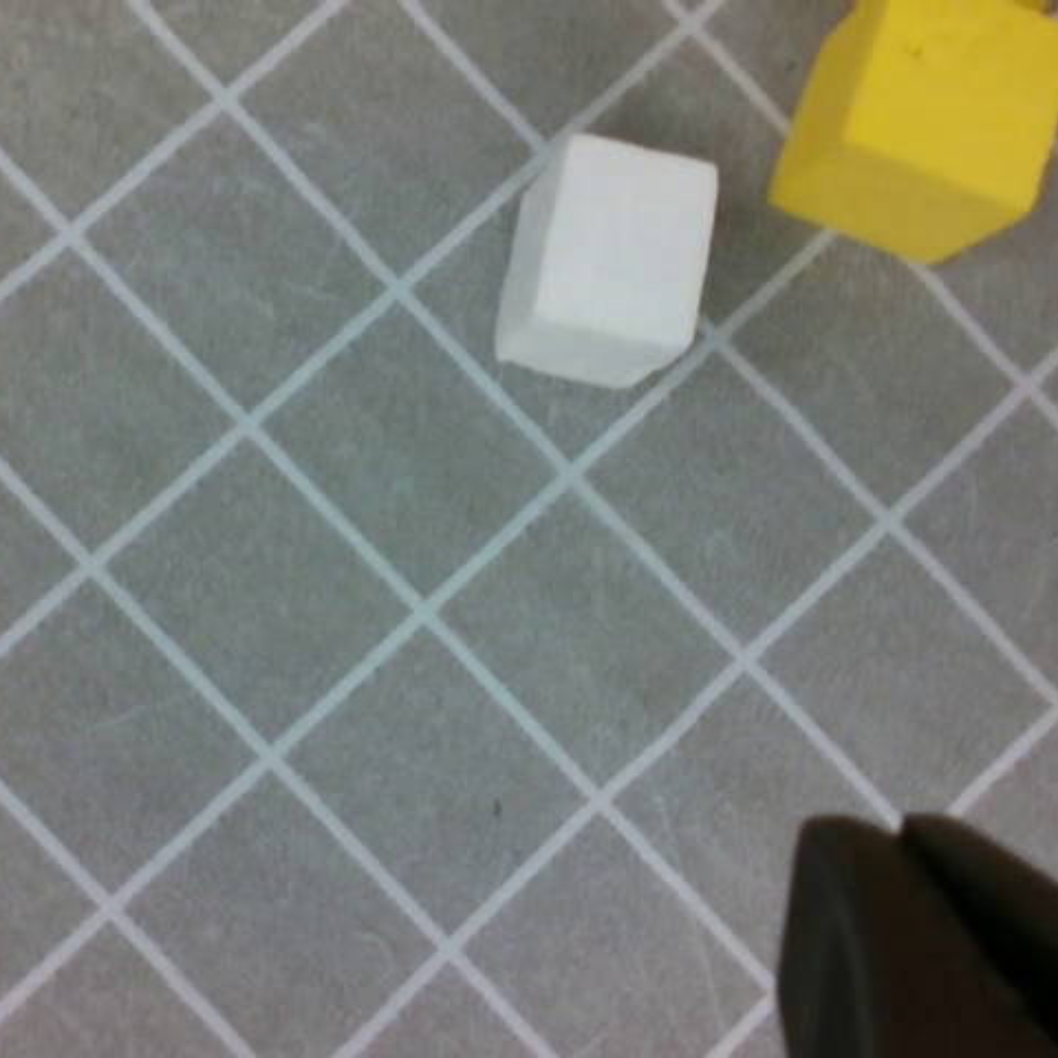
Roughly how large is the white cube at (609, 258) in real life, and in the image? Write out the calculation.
Actual span ≈ 4.2 cm
Opposite edges: (583, 382), (634, 145)
Span in the image = sqrt((634 - 583)^2 + (382 - 145)^2) = 242 px
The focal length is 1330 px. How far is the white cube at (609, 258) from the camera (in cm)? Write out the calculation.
Distance = focal length * actual span / span in the image = 1330 * 4.2 / 242 = 23.1 cm
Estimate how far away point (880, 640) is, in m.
0.255
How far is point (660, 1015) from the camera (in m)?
0.248
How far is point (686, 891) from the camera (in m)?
0.249
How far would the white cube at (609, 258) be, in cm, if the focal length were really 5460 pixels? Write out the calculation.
Distance = focal length * actual span / span in the image = 5460 * 4.2 / 242 = 94.8 cm
